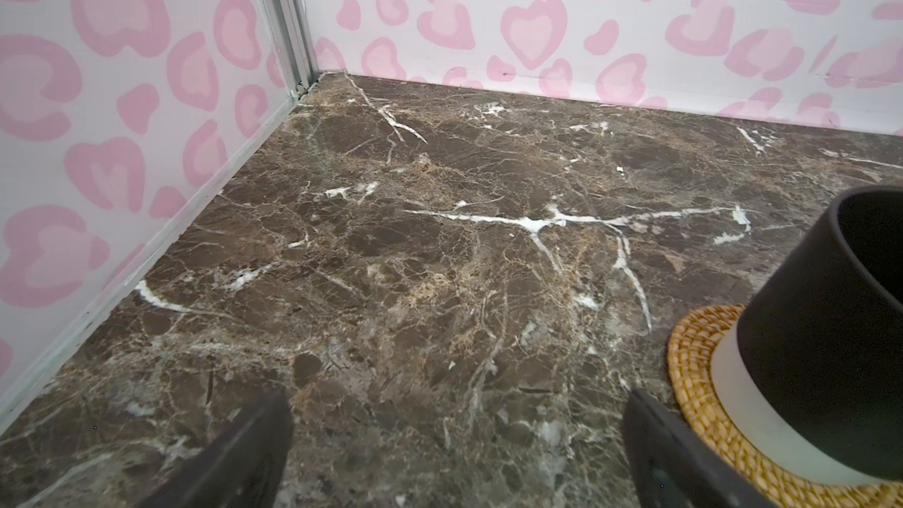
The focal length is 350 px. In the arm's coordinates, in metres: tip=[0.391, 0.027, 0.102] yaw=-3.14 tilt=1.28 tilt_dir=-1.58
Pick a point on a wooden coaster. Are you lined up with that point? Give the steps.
Wooden coaster: pixel (810, 500)
Spot straight below the gripper: (444, 490)
Gap right in the picture ≈ 0.166 m
Gap up in the picture ≈ -0.004 m
Picture right, in the arm's axes = (cos(yaw), sin(yaw)) = (cos(-3.14), sin(-3.14)) = (-1.000, -0.002)
Picture up, in the arm's axes = (-sin(yaw), cos(yaw)) = (0.002, -1.000)
Move = gap right · picture right + gap up · picture up = 0.166 · (-1.000, -0.002) + (-0.004) · (0.002, -1.000) = (-0.166, 0.004) m
Target = tip + move = (0.391, 0.027) + (-0.166, 0.004) = (0.225, 0.031) m
Distance to move = √((-0.166)² + 0.004²) = 0.166 m
Lined up (within 0.02 m)? 0.166 ≥ 0.02, so no
